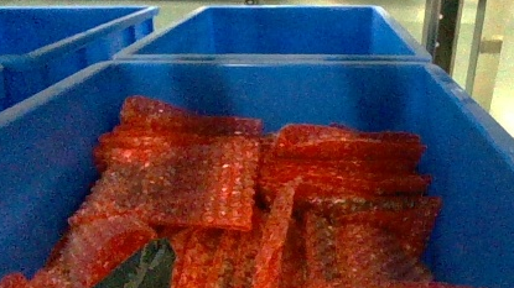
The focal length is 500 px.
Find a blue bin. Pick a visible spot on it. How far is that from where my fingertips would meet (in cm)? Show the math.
Where the fingertips would meet: pixel (369, 261), depth ≈ 10.1 cm
Blue bin: pixel (265, 32), depth ≈ 95.4 cm
Forward = object depth − fingertip depth = 95.4 − 10.1 = 85.3 cm
Right of the fingertips ≈ -12.2 cm
Down from the fingertips ≈ -24.6 cm
Straight-line distance = √(forward² + right² + down²) = √(85.3² + (-12.2)² + (-24.6)²) = 89.6 cm
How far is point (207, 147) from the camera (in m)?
0.44
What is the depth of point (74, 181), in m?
0.41
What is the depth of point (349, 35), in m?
0.96
